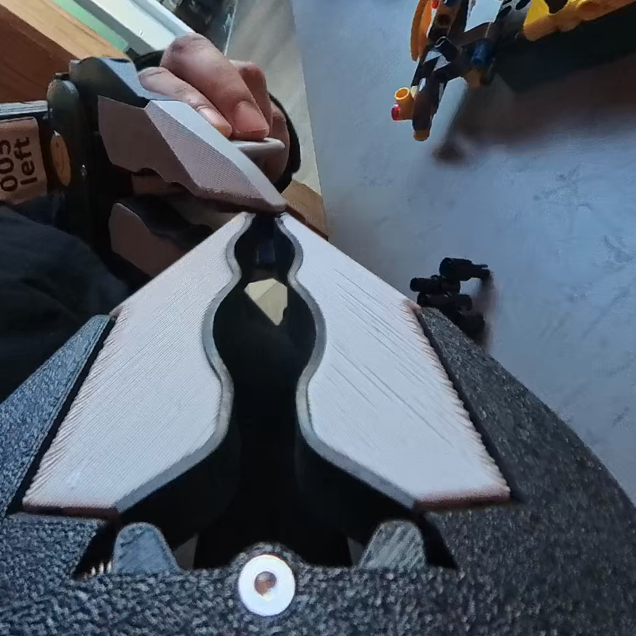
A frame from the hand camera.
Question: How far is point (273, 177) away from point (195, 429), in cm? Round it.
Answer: Approximately 19 cm.

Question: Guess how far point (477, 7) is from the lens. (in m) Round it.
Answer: Approximately 0.25 m.

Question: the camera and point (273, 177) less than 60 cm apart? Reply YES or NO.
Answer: YES.

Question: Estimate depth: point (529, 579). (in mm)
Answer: Approximately 62 mm.

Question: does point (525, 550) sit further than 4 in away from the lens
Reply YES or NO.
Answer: NO.

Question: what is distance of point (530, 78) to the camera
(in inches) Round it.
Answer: Approximately 7 in.

